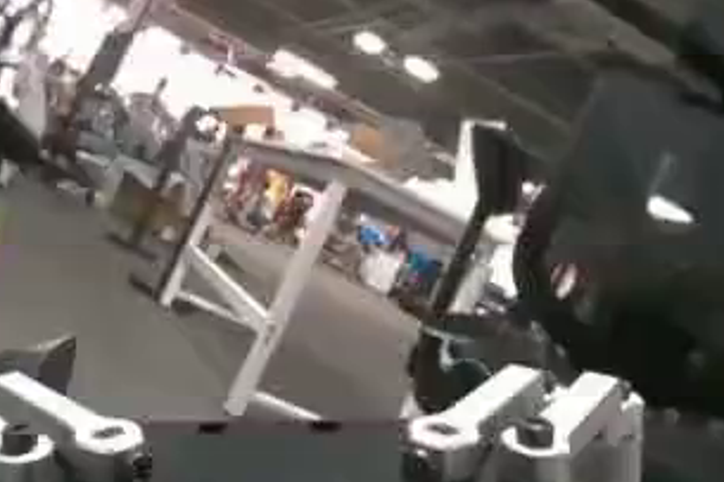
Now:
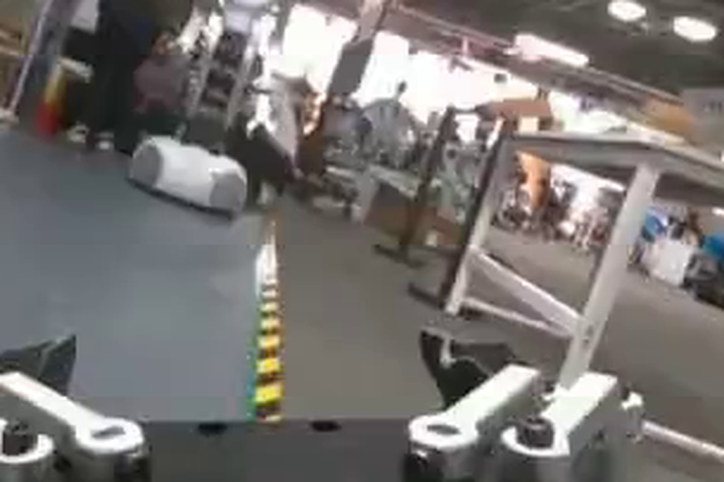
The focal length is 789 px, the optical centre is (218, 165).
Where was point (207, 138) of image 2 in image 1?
out of view
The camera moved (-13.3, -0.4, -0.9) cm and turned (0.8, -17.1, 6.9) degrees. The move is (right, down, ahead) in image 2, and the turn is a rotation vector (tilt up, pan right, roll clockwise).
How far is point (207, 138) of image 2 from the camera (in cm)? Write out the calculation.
Same point in image 1: out of view, so can't triangulate
Estimated depth: about 466.7 cm
